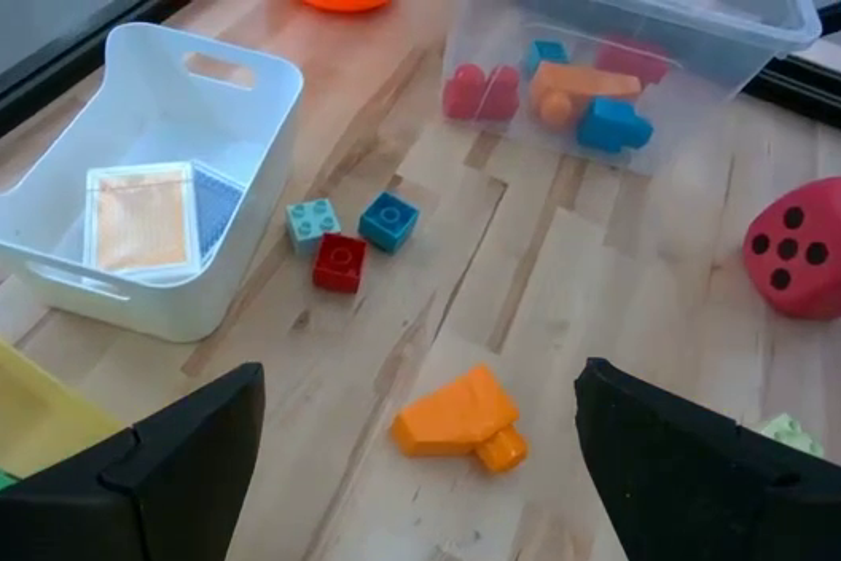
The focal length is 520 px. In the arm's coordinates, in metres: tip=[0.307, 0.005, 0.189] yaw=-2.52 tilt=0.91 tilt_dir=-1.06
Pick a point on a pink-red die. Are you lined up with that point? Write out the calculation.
Pink-red die: at (809, 238)
Where the gripper would land if lowered vertically: (339, 521)
Error right in the image ≈ 0.328 m
Error up in the image ≈ 0.183 m
Image right, in the arm's axes = (cos(yaw), sin(yaw)) = (cos(-2.52), sin(-2.52)) = (-0.813, -0.582)
Image up, in the arm's axes = (-sin(yaw), cos(yaw)) = (0.582, -0.813)
Move = error right * image right + error up * image up = 0.328 * (-0.813, -0.582) + 0.183 * (0.582, -0.813) = (-0.160, -0.340) m
Goal = tip + move = (0.307, 0.005) + (-0.160, -0.340) = (0.147, -0.335) m
Length of the move = sqrt((-0.160)^2 + (-0.340)^2) = 0.376 m
Lined up (within 0.02 m)? 0.376 >= 0.02, so no
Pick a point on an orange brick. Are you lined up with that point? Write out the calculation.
Orange brick: at (459, 415)
Where the gripper would land if lowered vertically: (339, 521)
Error right in the image ≈ 0.064 m
Error up in the image ≈ 0.053 m
Image right, in the arm's axes = (cos(yaw), sin(yaw)) = (cos(-2.52), sin(-2.52)) = (-0.813, -0.582)
Image up, in the arm's axes = (-sin(yaw), cos(yaw)) = (0.582, -0.813)
Move = error right * image right + error up * image up = 0.064 * (-0.813, -0.582) + 0.053 * (0.582, -0.813) = (-0.021, -0.080) m
Goal = tip + move = (0.307, 0.005) + (-0.021, -0.080) = (0.286, -0.075) m
Length of the move = sqrt((-0.021)^2 + (-0.080)^2) = 0.083 m
Lined up (within 0.02 m)? 0.083 >= 0.02, so no
